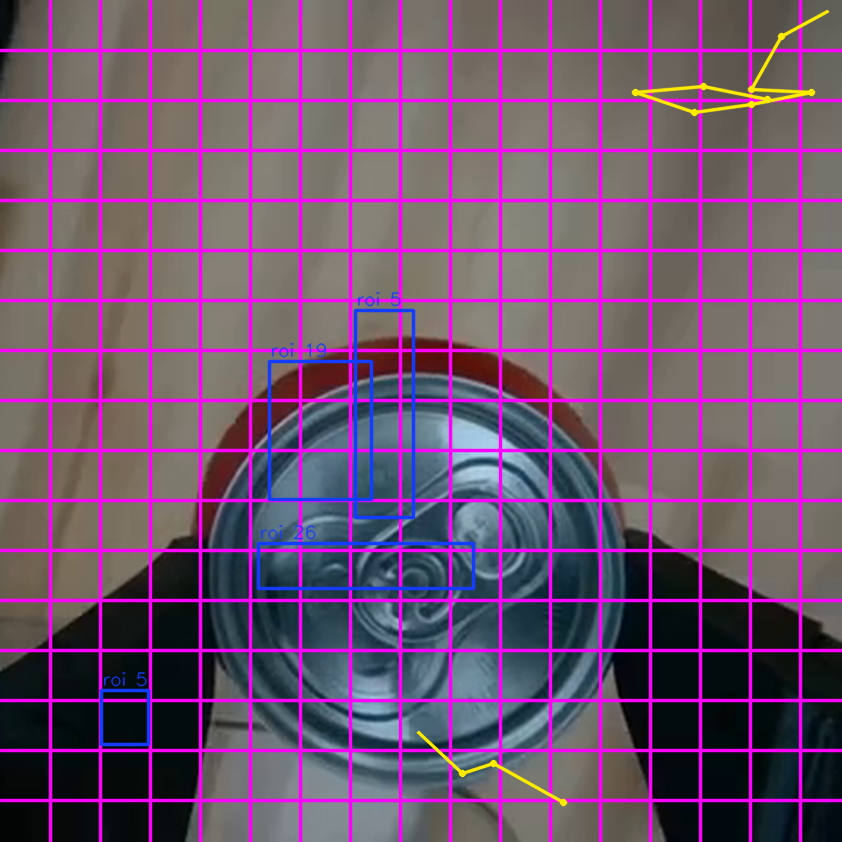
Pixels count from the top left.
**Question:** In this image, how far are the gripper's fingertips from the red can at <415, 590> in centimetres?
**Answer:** 1.2 centimetres

